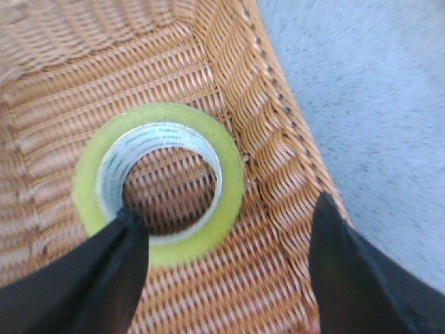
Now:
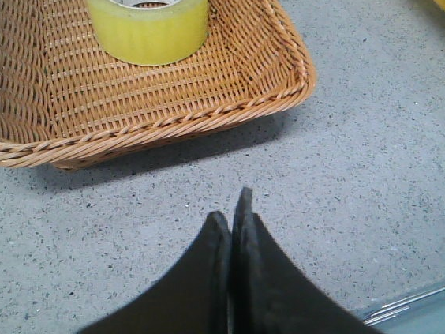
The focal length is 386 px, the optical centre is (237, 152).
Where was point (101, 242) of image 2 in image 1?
out of view
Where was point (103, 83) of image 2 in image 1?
hidden
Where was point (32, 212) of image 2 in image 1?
out of view
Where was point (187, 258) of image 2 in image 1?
on the gripper
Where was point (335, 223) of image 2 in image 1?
out of view
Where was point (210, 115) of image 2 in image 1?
out of view
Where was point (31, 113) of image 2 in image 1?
out of view
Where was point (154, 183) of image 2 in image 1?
out of view
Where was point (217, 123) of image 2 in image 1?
out of view
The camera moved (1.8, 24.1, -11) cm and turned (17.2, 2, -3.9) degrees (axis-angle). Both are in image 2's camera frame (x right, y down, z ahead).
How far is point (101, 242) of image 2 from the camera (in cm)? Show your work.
In image 1: out of view, so can't triangulate
Depth by eye: about 28.3 cm
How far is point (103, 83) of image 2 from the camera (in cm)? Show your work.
In image 1: hidden, so can't triangulate
Depth by eye: about 34.9 cm
